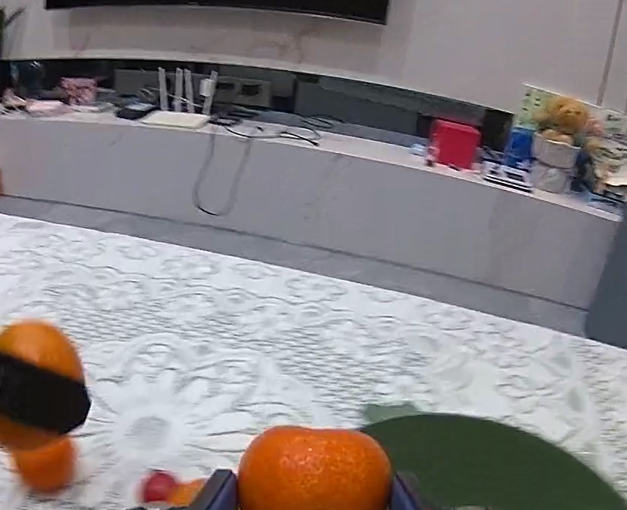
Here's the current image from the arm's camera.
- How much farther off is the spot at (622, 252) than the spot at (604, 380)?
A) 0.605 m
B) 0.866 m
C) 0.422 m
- B
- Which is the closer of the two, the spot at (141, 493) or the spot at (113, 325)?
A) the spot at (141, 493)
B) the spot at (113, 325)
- A
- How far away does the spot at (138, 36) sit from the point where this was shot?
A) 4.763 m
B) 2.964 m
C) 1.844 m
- C
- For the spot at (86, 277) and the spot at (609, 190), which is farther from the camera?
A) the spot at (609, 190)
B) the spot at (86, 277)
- A
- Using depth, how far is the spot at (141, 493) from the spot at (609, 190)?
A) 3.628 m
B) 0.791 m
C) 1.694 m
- C
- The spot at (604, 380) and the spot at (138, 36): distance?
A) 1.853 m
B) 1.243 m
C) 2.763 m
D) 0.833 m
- A
